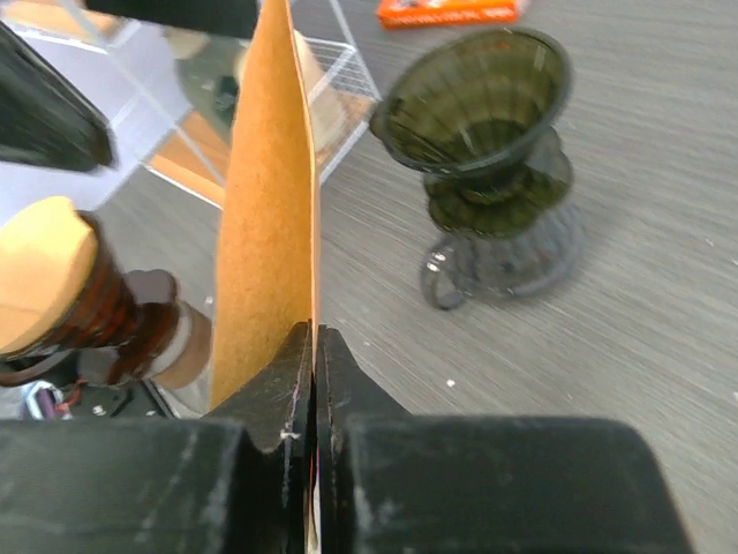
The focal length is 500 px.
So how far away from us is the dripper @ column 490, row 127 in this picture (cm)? 33.1 centimeters.
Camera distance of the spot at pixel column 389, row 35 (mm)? 625 millimeters.
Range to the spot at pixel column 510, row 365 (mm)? 375 millimeters.
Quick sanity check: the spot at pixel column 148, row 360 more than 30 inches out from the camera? No.
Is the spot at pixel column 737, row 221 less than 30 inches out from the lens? Yes.
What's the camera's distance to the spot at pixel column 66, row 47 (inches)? 25.4 inches.
